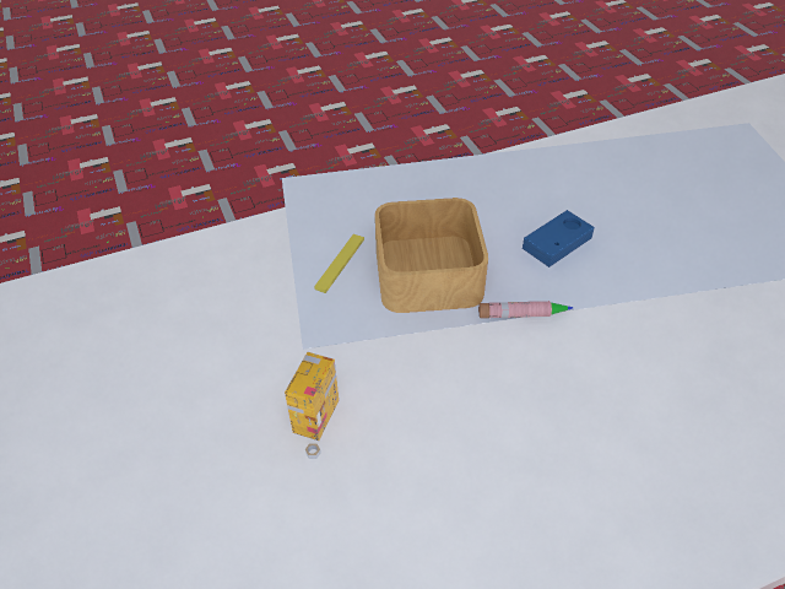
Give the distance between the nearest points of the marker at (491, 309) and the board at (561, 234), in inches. 2.6 inches.
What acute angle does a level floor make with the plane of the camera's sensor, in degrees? 43°.
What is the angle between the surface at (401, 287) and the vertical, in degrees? 0°.
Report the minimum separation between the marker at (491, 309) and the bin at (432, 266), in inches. 0.3 inches.
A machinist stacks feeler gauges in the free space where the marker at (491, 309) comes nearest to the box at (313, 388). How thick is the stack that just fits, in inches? 7.2 inches.
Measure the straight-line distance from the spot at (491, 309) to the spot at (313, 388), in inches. 9.3 inches.
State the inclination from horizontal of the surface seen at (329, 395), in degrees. 90°.
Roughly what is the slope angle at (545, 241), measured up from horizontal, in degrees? 0°.
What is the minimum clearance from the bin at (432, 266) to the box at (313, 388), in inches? 5.2 inches.
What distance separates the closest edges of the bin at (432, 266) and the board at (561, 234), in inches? 2.3 inches.
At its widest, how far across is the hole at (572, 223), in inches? 0.9 inches.
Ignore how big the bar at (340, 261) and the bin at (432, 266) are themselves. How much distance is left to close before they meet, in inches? 0.8 inches.
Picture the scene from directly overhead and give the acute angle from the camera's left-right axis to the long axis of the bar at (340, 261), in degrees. 65°.
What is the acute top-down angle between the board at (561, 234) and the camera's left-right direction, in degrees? 40°.
